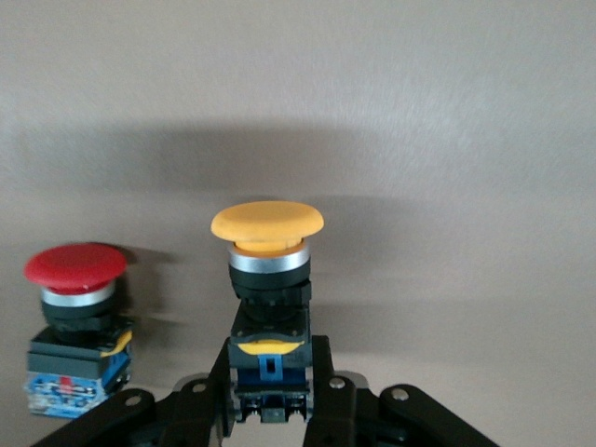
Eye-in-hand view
Going by depth from the camera, is the spot at pixel [51, 299] the nearer one relative to the spot at pixel [359, 342]? Answer yes or no. Answer: yes
So how far away from us is the yellow cap at [267, 222] in this picture (cm)? Answer: about 13.0cm
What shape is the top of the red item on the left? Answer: Round and domed, like a mushroom cap
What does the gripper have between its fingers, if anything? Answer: It has a push-button switch with a yellow top between its fingers.
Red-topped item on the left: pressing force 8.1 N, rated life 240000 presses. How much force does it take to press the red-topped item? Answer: It takes 8.1 N to press it.
Are the camera and the spot at pixel [518, 194] separated by more than 12cm? Answer yes or no. Answer: yes
Where along the depth axis is the spot at pixel [39, 386], counting from the camera (cm)? Answer: about 16.5cm
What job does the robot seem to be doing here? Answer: It seems to be picking up or setting down a push-button switch on a plain surface.
